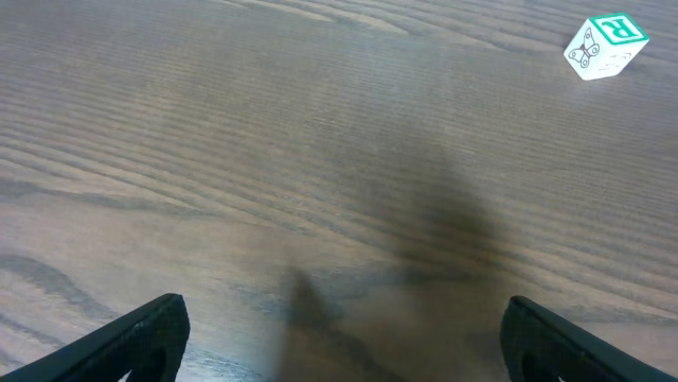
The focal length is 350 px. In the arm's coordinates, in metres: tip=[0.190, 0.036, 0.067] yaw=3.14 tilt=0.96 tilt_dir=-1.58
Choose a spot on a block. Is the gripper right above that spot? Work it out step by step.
Block: at (610, 38)
Going straight down, the gripper lands at: (337, 342)
Offset right in the picture ~ 0.177 m
Offset up in the picture ~ 0.179 m
Picture right, in the arm's axes = (cos(yaw), sin(yaw)) = (cos(3.14), sin(3.14)) = (-1.000, 0.002)
Picture up, in the arm's axes = (-sin(yaw), cos(yaw)) = (-0.002, -1.000)
Move = offset right * picture right + offset up * picture up = 0.177 * (-1.000, 0.002) + 0.179 * (-0.002, -1.000) = (-0.177, -0.179) m
New position = tip + move = (0.190, 0.036) + (-0.177, -0.179) = (0.013, -0.143) m
Distance to move = sqrt((-0.177)**2 + (-0.179)**2) = 0.252 m
Lined up (within 0.02 m)? 0.252 >= 0.02, so no
